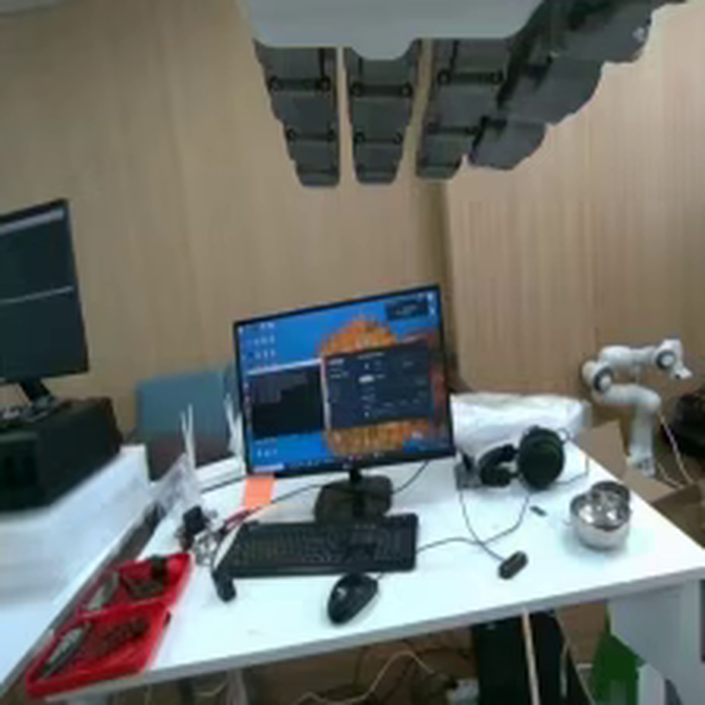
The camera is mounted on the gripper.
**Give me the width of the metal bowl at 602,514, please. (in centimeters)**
10.3 cm

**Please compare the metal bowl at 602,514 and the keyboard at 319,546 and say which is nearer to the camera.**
the metal bowl

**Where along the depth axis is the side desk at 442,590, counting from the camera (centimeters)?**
79.1 cm

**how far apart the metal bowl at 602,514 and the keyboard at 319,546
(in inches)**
22.8 in

